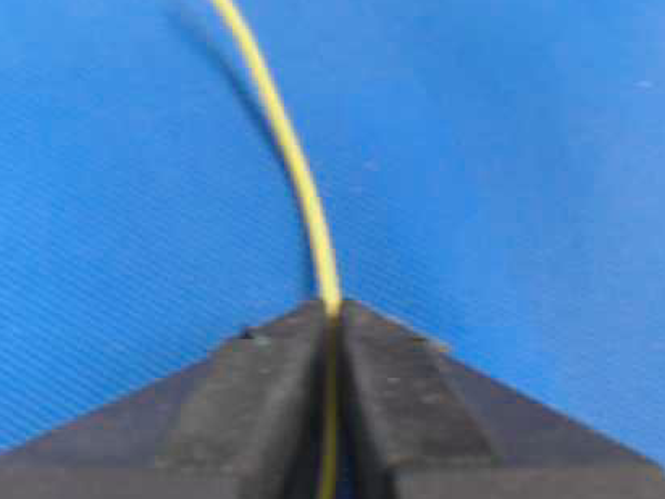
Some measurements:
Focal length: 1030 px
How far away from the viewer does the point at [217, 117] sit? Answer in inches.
The depth is 5.9 in.

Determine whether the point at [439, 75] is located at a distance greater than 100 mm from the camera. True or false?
true

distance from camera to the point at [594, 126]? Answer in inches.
The camera is 6.3 in from the point at [594, 126].

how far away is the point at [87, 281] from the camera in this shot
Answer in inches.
About 5.4 in.

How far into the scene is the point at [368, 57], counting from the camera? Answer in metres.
I'd say 0.158 m.

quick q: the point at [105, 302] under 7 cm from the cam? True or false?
false

